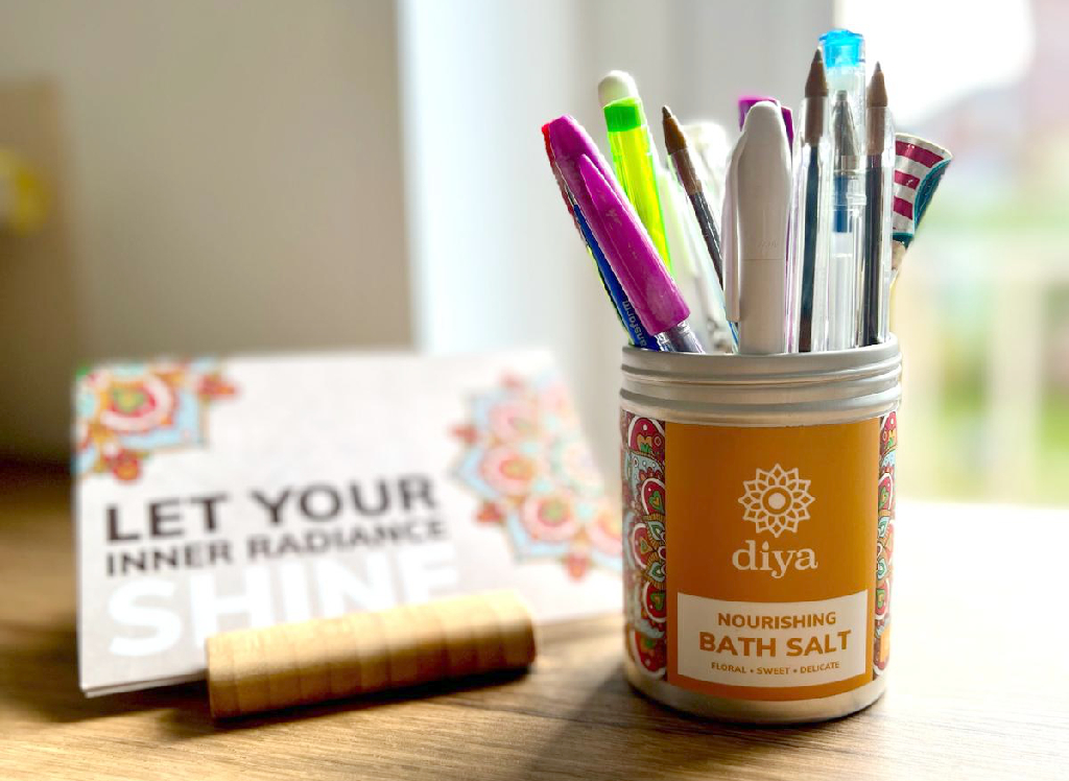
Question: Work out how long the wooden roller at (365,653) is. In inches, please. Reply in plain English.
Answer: Approximately 4.1 inches.

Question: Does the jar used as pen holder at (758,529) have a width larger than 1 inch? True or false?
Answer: true

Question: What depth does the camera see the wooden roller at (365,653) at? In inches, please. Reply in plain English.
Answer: Its depth is about 18.8 inches.

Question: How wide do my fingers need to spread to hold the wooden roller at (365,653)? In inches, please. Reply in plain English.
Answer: Approximately 1.0 inches.

